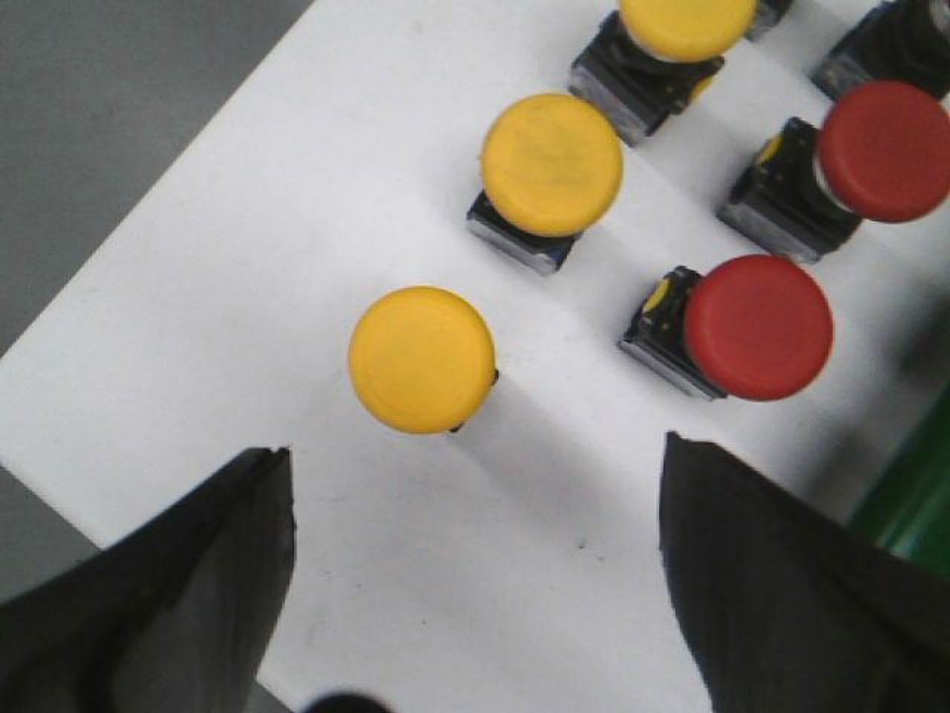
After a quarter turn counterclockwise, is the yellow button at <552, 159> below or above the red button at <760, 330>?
Below.

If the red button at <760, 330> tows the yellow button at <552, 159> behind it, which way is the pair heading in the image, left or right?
Right.

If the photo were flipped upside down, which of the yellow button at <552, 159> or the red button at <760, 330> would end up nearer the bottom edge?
The yellow button.

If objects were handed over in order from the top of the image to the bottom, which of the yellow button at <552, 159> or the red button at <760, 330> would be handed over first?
The yellow button.

